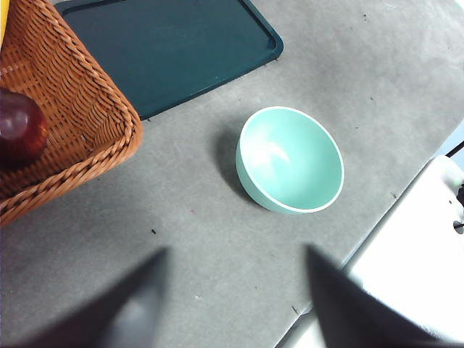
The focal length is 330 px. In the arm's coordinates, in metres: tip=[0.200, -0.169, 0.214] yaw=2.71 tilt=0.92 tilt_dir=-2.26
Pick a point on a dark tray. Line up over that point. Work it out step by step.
Dark tray: pixel (167, 51)
Where the gripper would land: (168, 315)
Error right in the image: about -0.034 m
Error up in the image: about 0.291 m
Image right, in the arm's axes = (cos(yaw), sin(yaw)) = (cos(2.71), sin(2.71)) = (-0.908, 0.418)
Image up, in the arm's axes = (-sin(yaw), cos(yaw)) = (-0.418, -0.908)
Move = error right * image right + error up * image up = -0.034 * (-0.908, 0.418) + 0.291 * (-0.418, -0.908) = (-0.091, -0.278) m
Goal = tip + move = (0.200, -0.169) + (-0.091, -0.278) = (0.109, -0.447) m
Distance to move = sqrt((-0.091)^2 + (-0.278)^2) = 0.293 m
Lined up before the move (within 0.02 m)? 0.293 >= 0.02, so no
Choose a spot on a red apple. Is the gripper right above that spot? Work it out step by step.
Red apple: pixel (23, 122)
Where the gripper would land: (168, 315)
Error right in the image: about -0.127 m
Error up in the image: about 0.118 m
Image right, in the arm's axes = (cos(yaw), sin(yaw)) = (cos(2.71), sin(2.71)) = (-0.908, 0.418)
Image up, in the arm's axes = (-sin(yaw), cos(yaw)) = (-0.418, -0.908)
Move = error right * image right + error up * image up = -0.127 * (-0.908, 0.418) + 0.118 * (-0.418, -0.908) = (0.066, -0.160) m
Goal = tip + move = (0.200, -0.169) + (0.066, -0.160) = (0.266, -0.329) m
Distance to move = sqrt(0.066^2 + (-0.160)^2) = 0.173 m
Lined up (within 0.02 m)? 0.173 >= 0.02, so no
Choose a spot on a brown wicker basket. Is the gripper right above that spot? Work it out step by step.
Brown wicker basket: pixel (47, 65)
Where the gripper would land: (168, 315)
Error right in the image: about -0.138 m
Error up in the image: about 0.204 m
Image right, in the arm's axes = (cos(yaw), sin(yaw)) = (cos(2.71), sin(2.71)) = (-0.908, 0.418)
Image up, in the arm's axes = (-sin(yaw), cos(yaw)) = (-0.418, -0.908)
Move = error right * image right + error up * image up = -0.138 * (-0.908, 0.418) + 0.204 * (-0.418, -0.908) = (0.040, -0.243) m
Goal = tip + move = (0.200, -0.169) + (0.040, -0.243) = (0.240, -0.412) m
Distance to move = sqrt(0.040^2 + (-0.243)^2) = 0.246 m
Lined up (within 0.02 m)? 0.246 >= 0.02, so no
